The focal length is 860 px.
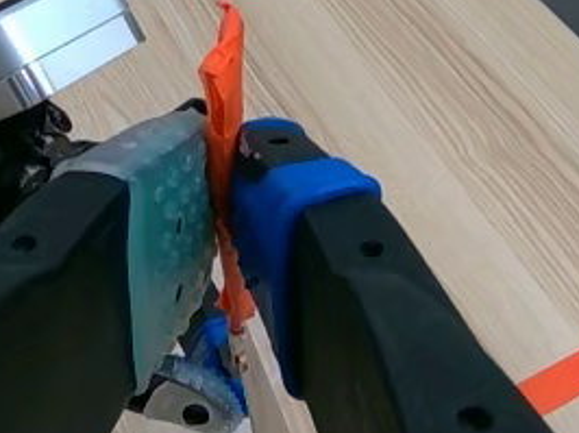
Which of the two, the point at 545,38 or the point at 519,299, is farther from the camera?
the point at 545,38

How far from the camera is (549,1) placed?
997 mm

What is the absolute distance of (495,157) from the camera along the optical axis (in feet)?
1.78

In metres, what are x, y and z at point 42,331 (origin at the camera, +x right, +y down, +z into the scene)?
(-0.024, 0.011, 0.086)

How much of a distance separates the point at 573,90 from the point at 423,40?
0.11m

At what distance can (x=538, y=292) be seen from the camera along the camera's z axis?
489 millimetres

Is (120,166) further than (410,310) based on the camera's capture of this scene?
Yes

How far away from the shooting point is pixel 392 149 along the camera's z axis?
54.7cm

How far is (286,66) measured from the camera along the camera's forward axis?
58.9 cm

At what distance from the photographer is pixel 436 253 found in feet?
1.66

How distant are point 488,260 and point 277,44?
217mm

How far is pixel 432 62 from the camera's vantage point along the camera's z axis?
59.1 cm

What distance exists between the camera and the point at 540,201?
52.5 centimetres

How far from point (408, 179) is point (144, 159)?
1.431 ft

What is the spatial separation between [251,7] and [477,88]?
176mm

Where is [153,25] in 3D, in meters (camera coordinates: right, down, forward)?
(-0.099, -0.139, 0.610)

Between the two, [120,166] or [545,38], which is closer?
[120,166]

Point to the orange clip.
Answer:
(220,83)
